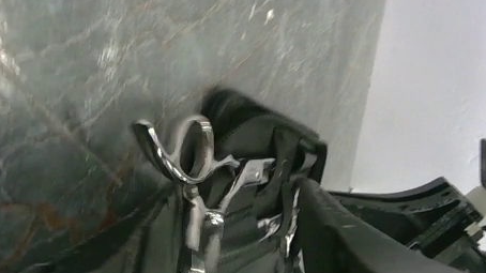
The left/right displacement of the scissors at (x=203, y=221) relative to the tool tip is 1.3 cm left.
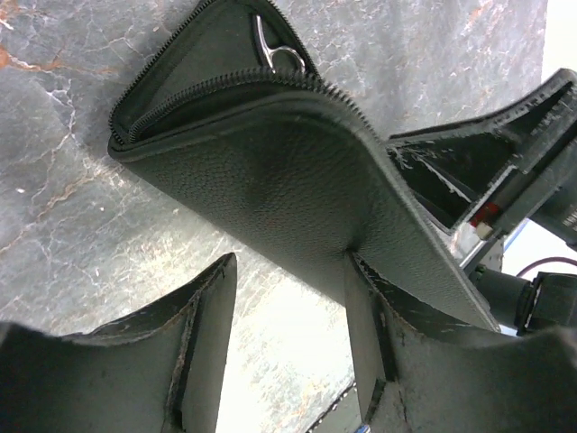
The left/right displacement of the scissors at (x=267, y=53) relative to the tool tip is 1.2 cm left.
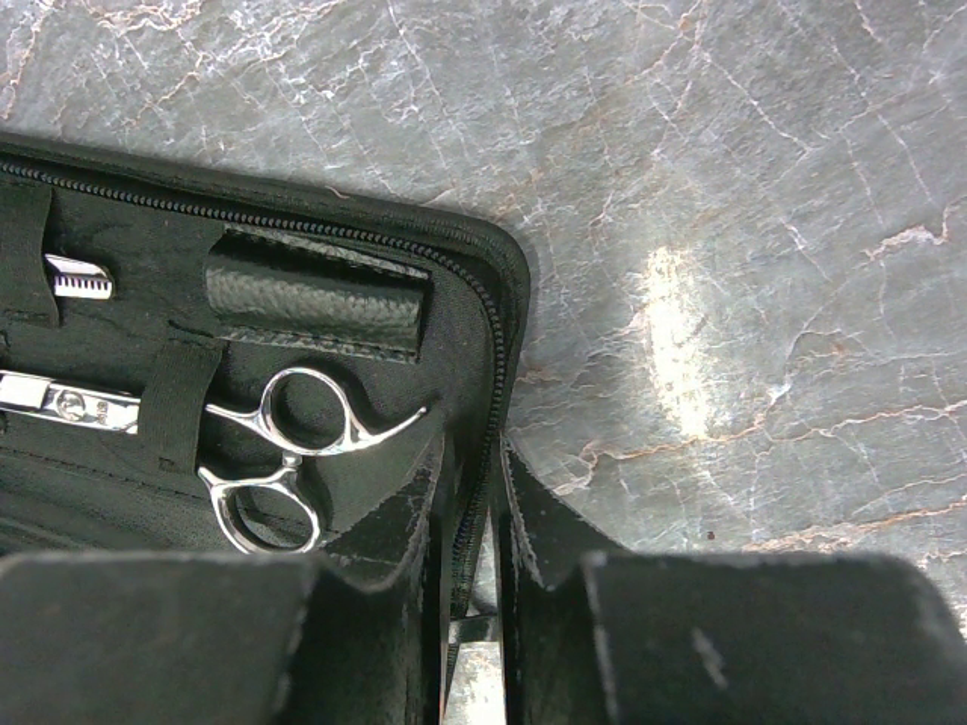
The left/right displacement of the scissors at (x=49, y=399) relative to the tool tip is 11.7 cm left.
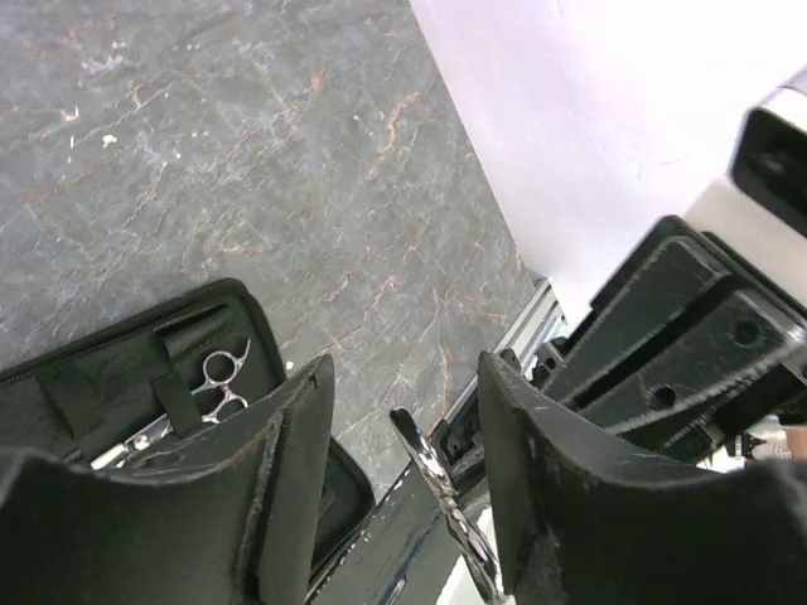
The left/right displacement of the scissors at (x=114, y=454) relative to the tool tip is 16.7 cm left.
